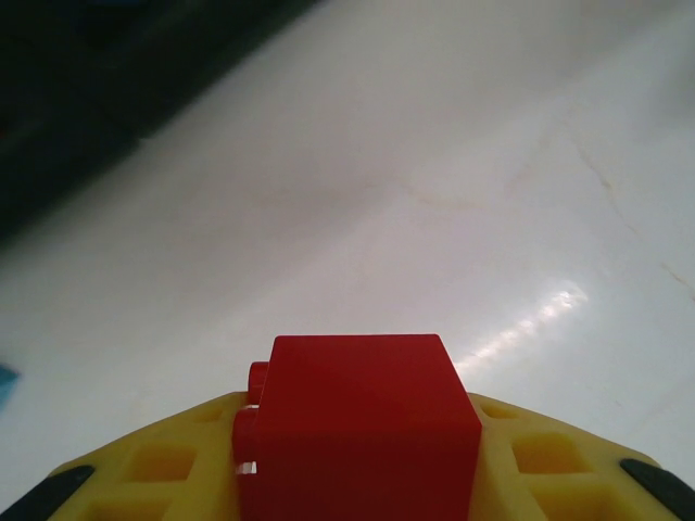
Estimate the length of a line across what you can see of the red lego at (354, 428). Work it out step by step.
Physical size ~ 4.2 cm
Endpoints: (235, 428), (480, 428)
Apparent size = 480 - 235 = 245 px
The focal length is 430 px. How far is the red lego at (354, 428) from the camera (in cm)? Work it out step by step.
Distance from the camera = focal length * physical size / apparent size = 430 * 4.2 / 245 = 7.4 cm
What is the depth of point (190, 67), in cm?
14.2
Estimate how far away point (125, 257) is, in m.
0.182
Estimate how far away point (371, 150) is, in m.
0.182
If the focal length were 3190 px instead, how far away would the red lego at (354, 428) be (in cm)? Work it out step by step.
Distance from the camera = focal length * physical size / apparent size = 3190 * 4.2 / 245 = 54.7 cm
